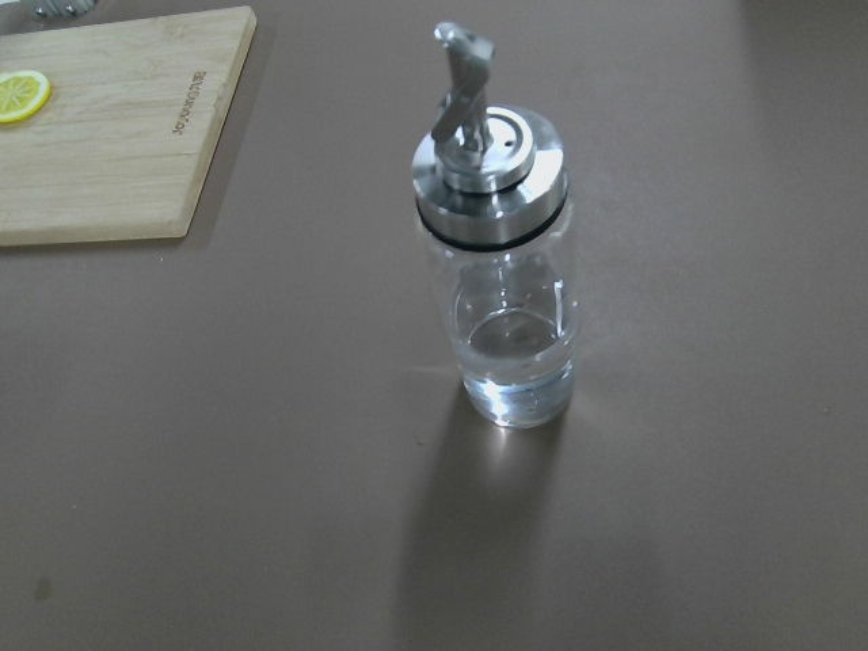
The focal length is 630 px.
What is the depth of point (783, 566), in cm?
27.9
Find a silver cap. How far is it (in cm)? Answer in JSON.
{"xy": [490, 176], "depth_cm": 19.8}
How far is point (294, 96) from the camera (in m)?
0.494
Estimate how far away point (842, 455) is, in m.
0.298
